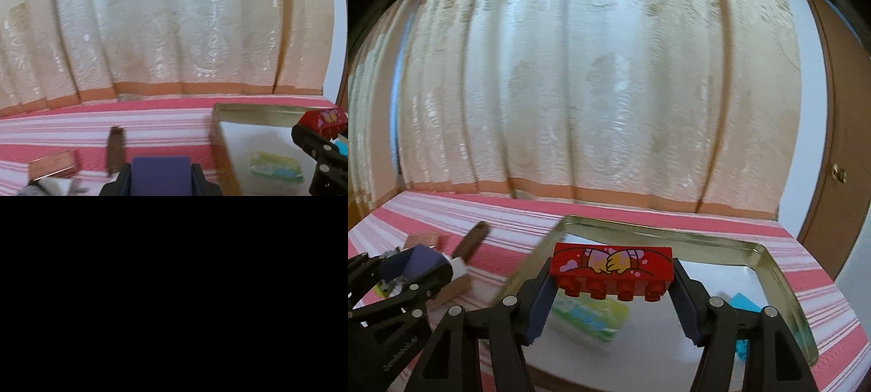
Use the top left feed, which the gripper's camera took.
The direct distance between the brown bar at (115,150) and the purple cube at (160,188) works out to 15.1 centimetres.
Measured point to point, the pink striped bedcover at (21,128) and the copper-coloured box at (53,166) are 22.4 centimetres apart.
The brown bar at (115,150) is roughly 2.8 centimetres across.
The photo places the gold metal tin at (226,172) at a depth of 16.0 centimetres.
